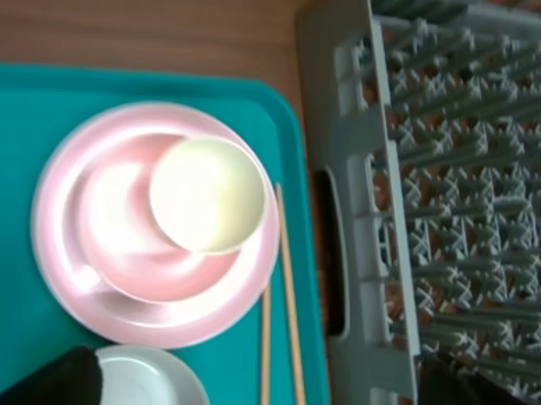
the depth at the bowl @ (149, 404)? -> Roughly 0.332 m.
Report the depth value at the spot at (74, 59). -> Maybe 0.352 m.
Tell me if the spot at (384, 237) is nearer to the camera than 0.9 m. Return a boolean. -> true
Does the spot at (329, 109) sit beyond the 0.8 m mark from the camera? Return a boolean. -> false
Estimate the distance between the camera and the spot at (370, 92). -> Roughly 0.388 m from the viewpoint.
